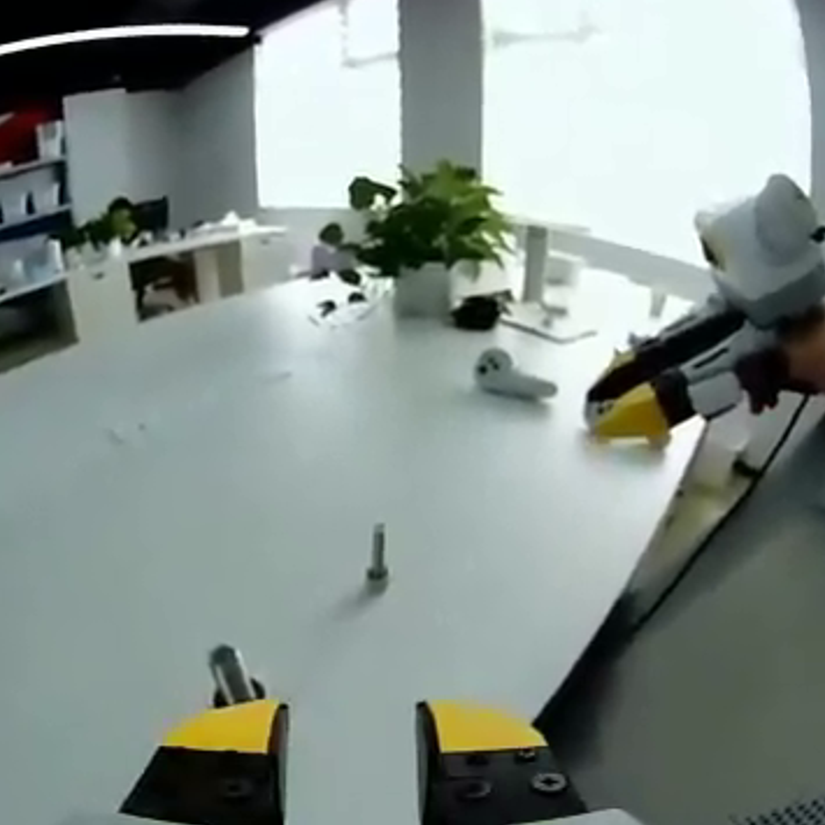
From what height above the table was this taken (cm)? 30.0 cm
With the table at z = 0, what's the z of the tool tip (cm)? 18.7 cm
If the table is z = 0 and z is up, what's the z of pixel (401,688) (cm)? 0.0 cm
